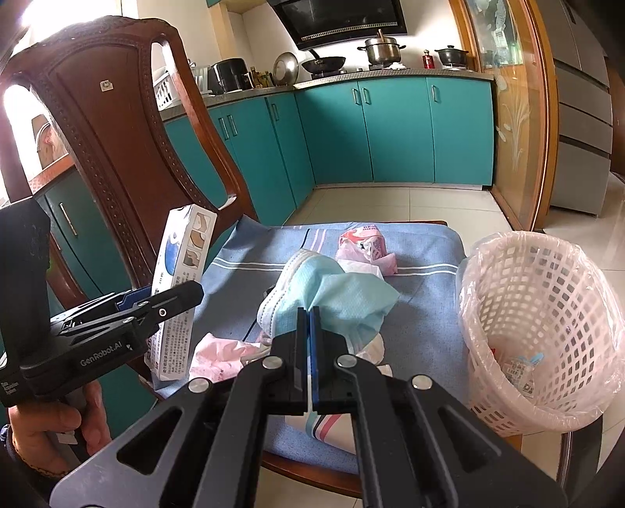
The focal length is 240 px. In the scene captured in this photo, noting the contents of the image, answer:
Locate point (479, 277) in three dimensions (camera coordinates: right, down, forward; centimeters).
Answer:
(18.7, 2.6, 21.6)

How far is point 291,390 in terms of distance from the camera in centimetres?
7.1

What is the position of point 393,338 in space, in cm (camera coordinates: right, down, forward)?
(9.3, 9.4, 24.3)

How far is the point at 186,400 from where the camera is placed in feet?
0.185

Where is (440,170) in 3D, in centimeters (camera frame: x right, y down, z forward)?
(84.2, -53.2, 131.6)

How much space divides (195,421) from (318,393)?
0.131 ft

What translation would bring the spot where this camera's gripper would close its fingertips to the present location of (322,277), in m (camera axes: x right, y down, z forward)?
(0.006, -0.023, 0.009)

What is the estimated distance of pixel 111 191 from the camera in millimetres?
243

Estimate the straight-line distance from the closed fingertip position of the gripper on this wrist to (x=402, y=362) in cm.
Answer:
14.9

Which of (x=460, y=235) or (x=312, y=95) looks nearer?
(x=460, y=235)

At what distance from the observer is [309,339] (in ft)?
0.333

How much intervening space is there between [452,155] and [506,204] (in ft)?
1.503

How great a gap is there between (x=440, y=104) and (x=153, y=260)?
1529 millimetres

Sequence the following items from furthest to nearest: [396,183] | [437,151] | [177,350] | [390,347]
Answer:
[396,183]
[437,151]
[390,347]
[177,350]

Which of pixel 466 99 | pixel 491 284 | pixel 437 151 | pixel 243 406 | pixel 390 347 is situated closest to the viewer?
pixel 243 406

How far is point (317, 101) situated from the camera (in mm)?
1304

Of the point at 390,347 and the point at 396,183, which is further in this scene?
the point at 396,183

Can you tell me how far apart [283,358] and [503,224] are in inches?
55.12

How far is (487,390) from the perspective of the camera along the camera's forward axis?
6.34 inches

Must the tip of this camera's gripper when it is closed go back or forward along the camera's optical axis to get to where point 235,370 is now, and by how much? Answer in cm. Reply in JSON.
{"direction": "forward", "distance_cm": 8.5}

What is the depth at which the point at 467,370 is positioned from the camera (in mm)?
185

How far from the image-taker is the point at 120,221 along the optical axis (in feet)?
0.845

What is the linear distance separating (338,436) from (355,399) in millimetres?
131

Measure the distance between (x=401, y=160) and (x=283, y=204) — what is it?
80.6cm

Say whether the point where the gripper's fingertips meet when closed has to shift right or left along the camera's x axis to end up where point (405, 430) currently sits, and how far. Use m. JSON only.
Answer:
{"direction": "right", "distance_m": 0.029}

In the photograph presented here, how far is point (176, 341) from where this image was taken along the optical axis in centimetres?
14.5
